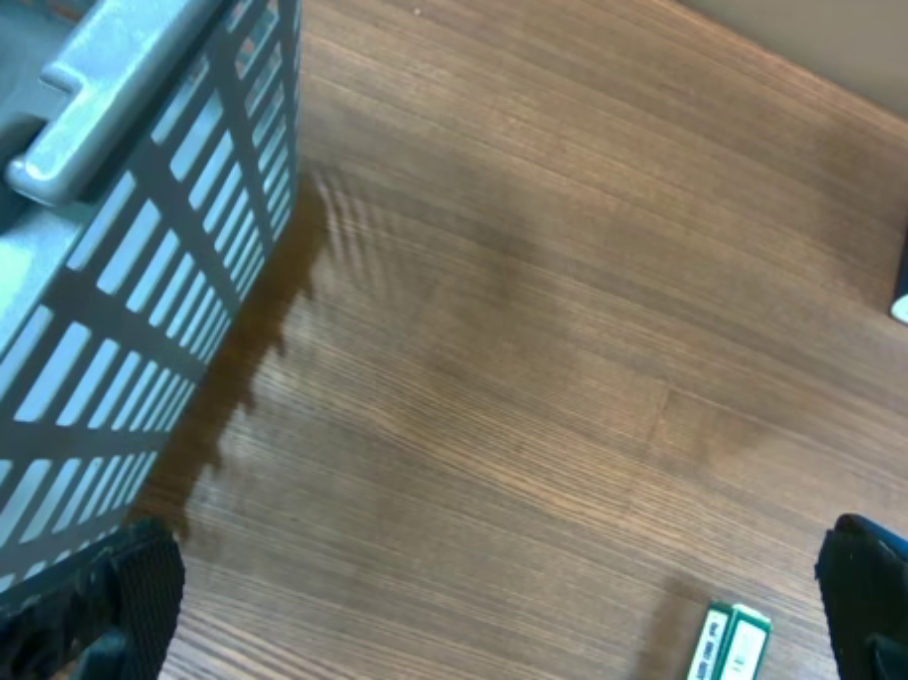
What translation, sideways and vertical only, points the jaws at the grey slatted plastic basket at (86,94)?
left by 6.9 cm and up by 6.0 cm
What's the range from the camera to the grey slatted plastic basket?
10.7 cm
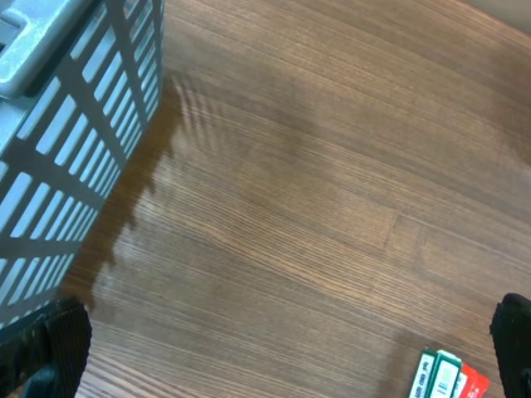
What translation, sideways and vertical only, points the jaws at the grey slatted basket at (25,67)?
left by 6.9 cm and up by 5.1 cm
What's the range from the camera to the grey slatted basket?
10.5 cm
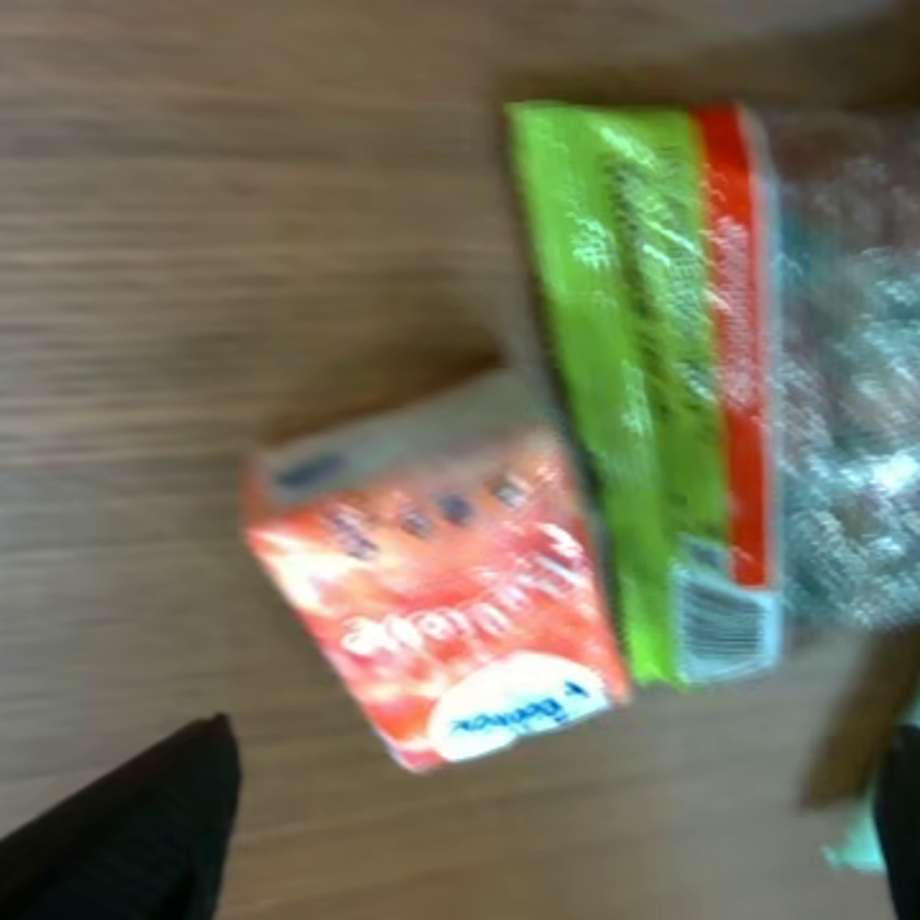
What translation, sideways and vertical only, points the jaws at the red packet?
left by 2.4 cm and up by 0.4 cm
What's the range from the camera to the red packet?
14.1 cm
